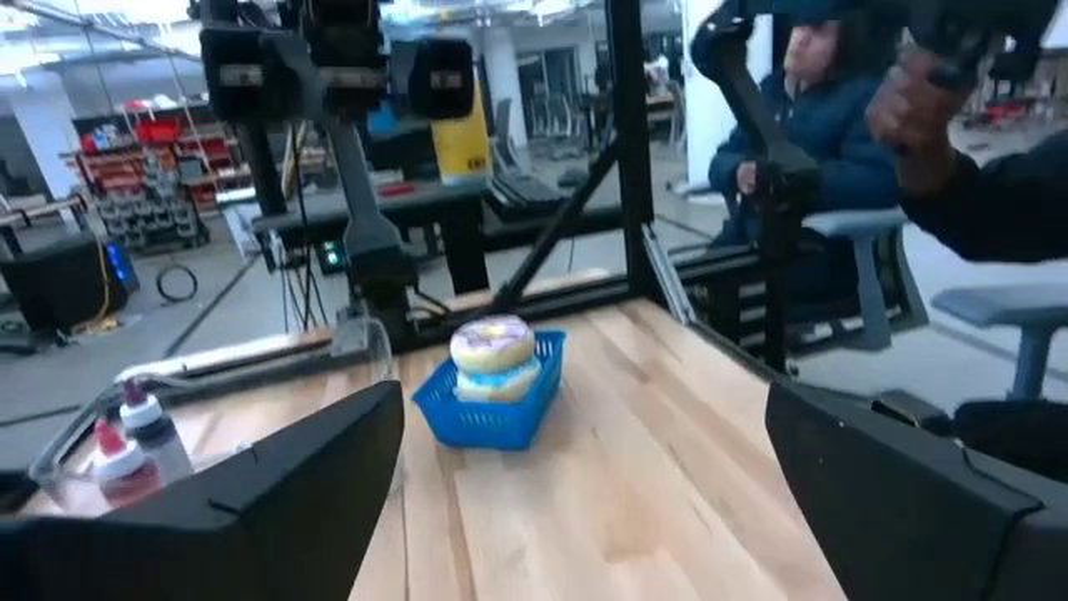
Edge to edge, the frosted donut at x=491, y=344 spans 0.08 m.
